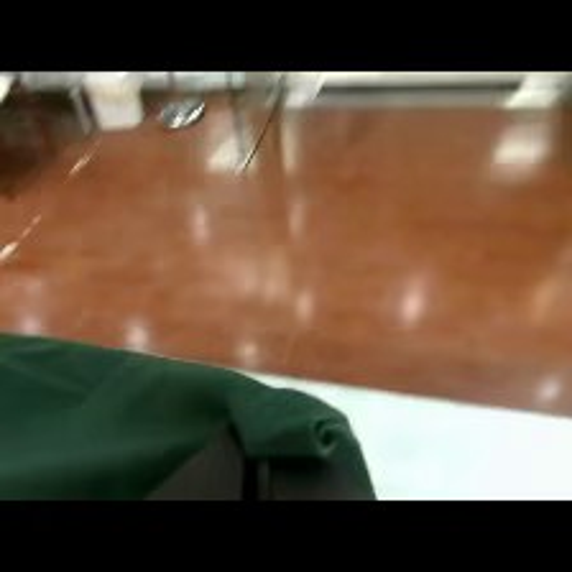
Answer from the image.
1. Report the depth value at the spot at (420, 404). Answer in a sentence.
The spot at (420, 404) appears at a camera distance of 79.5 centimetres.
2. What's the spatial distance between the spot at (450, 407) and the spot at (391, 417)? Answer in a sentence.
In the real scene, the spot at (450, 407) and the spot at (391, 417) are separated by 8.0 centimetres, point to point.
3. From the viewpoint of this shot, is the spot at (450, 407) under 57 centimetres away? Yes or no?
No
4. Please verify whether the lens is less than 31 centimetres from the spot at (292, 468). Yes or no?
Yes
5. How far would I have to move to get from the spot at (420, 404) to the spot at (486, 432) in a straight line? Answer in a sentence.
The real-world distance between the spot at (420, 404) and the spot at (486, 432) is approximately 8.9 centimetres.
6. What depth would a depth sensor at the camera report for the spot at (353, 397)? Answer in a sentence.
The distance from the camera to the spot at (353, 397) is 81.6 centimetres.
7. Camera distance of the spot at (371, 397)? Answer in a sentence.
Measured from the camera, the spot at (371, 397) is 81.2 centimetres away.
